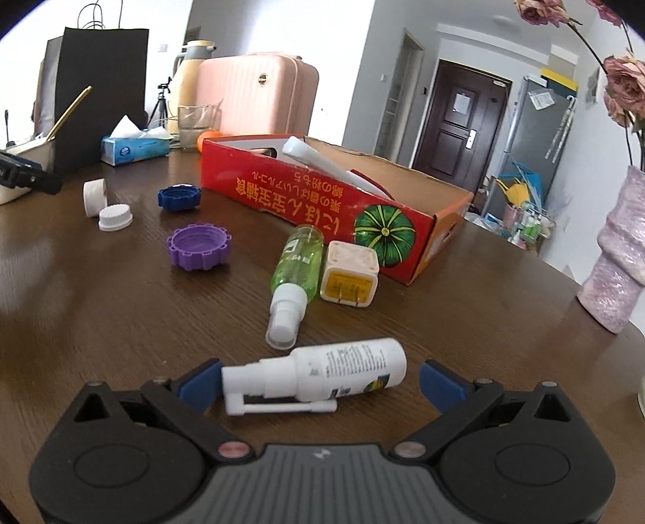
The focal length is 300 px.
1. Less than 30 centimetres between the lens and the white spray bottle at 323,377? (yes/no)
yes
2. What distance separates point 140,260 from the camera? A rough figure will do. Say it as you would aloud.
twenty-two centimetres
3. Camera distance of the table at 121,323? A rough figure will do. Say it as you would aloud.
seventeen centimetres
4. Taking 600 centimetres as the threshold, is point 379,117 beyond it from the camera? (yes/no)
no
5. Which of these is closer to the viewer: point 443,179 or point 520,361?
point 520,361
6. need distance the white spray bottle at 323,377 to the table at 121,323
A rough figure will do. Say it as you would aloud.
fourteen centimetres
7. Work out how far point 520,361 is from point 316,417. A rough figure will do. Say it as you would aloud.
eighteen centimetres
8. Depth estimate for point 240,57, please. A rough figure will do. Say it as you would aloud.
forty-nine centimetres
